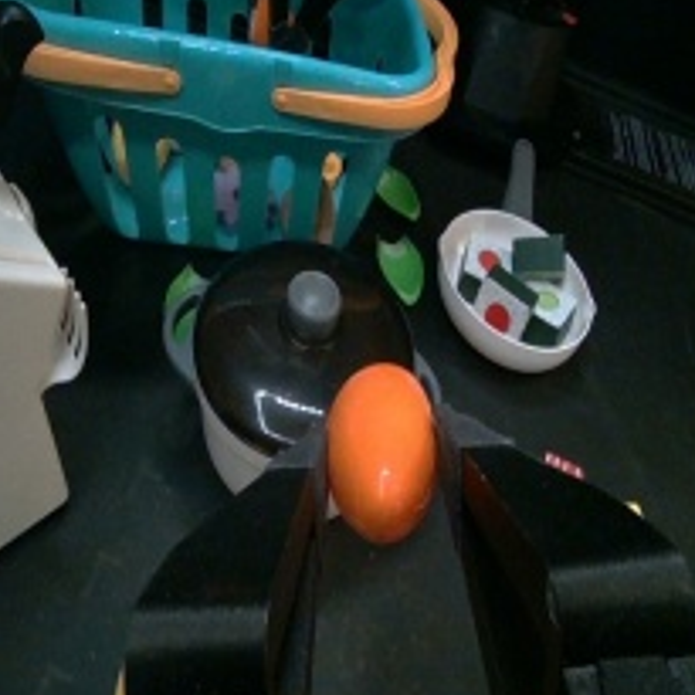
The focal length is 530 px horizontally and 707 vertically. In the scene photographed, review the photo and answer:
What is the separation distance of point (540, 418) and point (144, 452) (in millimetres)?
252

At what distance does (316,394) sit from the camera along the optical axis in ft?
0.820

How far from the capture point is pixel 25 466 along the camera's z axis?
0.239 meters

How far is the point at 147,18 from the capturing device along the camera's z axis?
1.373ft

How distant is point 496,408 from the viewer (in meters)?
0.356

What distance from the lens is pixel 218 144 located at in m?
0.308

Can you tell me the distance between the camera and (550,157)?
0.526 meters

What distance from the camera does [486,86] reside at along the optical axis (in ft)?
1.703

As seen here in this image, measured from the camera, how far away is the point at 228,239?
37.7 centimetres

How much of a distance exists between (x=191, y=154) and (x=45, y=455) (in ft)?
0.477

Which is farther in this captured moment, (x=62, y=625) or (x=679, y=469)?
(x=679, y=469)

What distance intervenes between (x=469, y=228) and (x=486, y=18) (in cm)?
18.1

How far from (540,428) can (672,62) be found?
530 millimetres

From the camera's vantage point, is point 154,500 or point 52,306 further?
point 154,500

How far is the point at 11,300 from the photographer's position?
19.8cm

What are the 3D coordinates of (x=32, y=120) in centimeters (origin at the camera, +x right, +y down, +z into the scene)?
(-24.4, -13.2, 42.1)

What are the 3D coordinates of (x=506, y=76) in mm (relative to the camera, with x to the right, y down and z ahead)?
(154, -197, 509)

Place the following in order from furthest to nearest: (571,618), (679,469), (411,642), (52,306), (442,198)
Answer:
(442,198) → (679,469) → (411,642) → (52,306) → (571,618)

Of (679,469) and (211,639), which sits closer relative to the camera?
(211,639)

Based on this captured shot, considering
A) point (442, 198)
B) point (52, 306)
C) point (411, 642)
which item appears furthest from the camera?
point (442, 198)

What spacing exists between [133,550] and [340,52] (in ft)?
1.081

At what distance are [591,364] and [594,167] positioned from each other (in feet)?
0.712

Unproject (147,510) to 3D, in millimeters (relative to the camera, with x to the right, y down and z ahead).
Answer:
(-103, 63, 276)
